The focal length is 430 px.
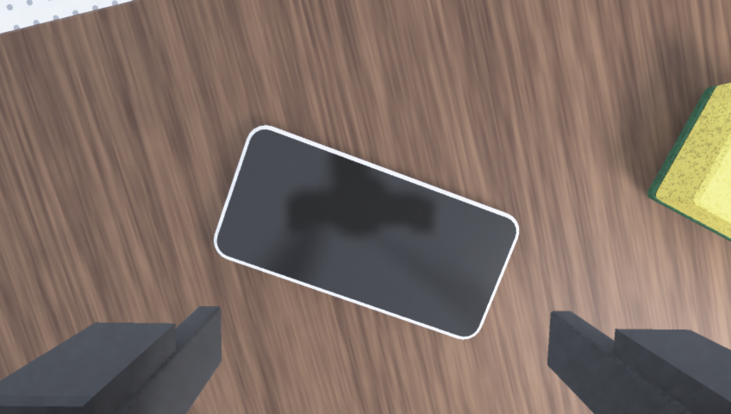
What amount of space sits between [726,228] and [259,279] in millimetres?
247

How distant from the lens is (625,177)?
0.24 metres

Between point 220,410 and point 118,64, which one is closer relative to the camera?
point 118,64

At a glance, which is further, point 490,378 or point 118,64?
point 490,378

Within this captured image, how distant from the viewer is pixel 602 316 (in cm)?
25.0

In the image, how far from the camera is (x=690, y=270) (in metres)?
0.25

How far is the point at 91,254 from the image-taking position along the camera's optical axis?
0.23 metres

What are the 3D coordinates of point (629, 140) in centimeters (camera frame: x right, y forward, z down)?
(14.6, 23.9, -3.7)

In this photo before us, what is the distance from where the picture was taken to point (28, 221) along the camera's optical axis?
0.23 meters

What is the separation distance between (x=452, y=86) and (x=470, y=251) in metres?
0.09

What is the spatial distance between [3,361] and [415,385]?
0.23 meters

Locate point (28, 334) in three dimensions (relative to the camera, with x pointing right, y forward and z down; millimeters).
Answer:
(-186, 239, 70)

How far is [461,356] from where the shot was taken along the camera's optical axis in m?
0.25

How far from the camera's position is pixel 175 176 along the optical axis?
0.762 feet

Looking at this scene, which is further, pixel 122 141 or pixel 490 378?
pixel 490 378

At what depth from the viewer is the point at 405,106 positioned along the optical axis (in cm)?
23.3

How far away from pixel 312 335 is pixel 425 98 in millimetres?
145
